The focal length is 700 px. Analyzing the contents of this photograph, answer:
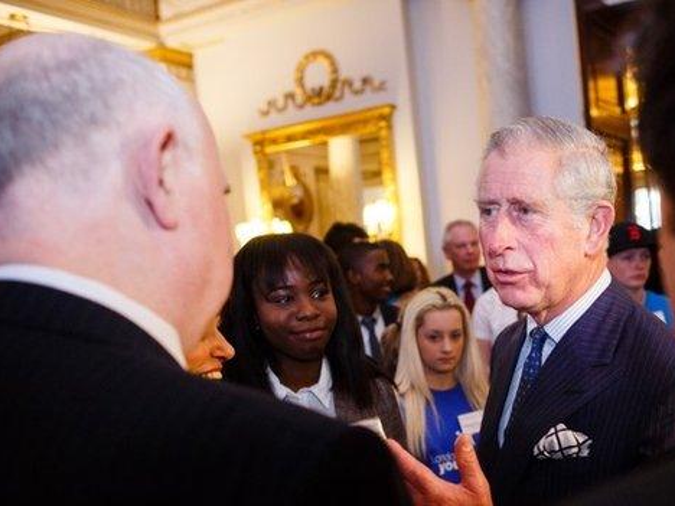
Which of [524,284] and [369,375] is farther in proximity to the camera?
[369,375]

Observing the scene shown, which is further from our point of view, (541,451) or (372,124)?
(372,124)

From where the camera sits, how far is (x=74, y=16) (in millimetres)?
7287

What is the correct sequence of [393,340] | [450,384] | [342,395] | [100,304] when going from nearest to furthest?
[100,304] < [342,395] < [450,384] < [393,340]

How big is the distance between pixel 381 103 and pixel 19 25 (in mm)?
3758

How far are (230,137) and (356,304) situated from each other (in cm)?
463

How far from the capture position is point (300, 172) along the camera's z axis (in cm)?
811

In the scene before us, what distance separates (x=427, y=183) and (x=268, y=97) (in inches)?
88.2

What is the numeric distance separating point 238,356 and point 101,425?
5.66ft

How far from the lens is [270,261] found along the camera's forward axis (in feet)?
7.91

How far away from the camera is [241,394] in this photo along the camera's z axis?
0.71m

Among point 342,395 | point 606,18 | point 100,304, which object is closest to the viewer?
point 100,304

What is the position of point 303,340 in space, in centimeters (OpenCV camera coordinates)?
(-11, 30, 237)

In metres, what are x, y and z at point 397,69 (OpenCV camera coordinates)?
(0.63, -1.93, 7.36)

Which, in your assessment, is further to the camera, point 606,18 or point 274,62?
point 274,62

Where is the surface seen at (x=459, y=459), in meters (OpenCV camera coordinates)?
(0.25, 0.43, 1.45)

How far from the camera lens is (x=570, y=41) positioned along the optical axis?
671cm

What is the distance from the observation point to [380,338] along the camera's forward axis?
435 centimetres

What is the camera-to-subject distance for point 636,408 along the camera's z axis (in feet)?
4.60

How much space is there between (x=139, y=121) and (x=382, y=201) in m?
6.76

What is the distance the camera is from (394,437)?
8.12ft

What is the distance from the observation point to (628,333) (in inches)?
59.7

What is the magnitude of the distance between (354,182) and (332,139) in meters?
0.55
